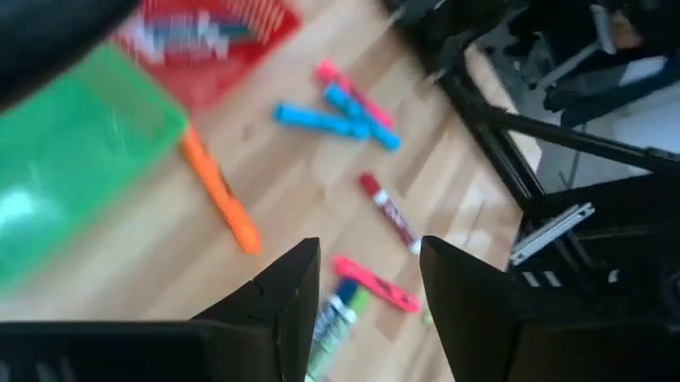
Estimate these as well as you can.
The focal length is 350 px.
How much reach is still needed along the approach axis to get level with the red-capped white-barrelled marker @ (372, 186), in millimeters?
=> 287 mm
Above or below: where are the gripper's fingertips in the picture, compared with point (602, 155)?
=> below
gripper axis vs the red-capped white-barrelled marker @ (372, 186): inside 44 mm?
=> no
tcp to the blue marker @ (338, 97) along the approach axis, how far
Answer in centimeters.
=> 32 cm
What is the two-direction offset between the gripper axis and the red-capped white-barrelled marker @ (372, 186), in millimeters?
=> right: 24 mm; down: 74 mm
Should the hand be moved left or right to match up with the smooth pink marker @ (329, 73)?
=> left
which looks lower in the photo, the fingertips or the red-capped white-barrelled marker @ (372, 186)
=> the fingertips
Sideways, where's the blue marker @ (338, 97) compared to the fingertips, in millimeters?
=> left: 16 mm
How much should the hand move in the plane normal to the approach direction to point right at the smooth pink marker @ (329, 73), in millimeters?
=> left: 26 mm; up: 51 mm
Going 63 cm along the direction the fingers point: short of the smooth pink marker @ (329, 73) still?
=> no
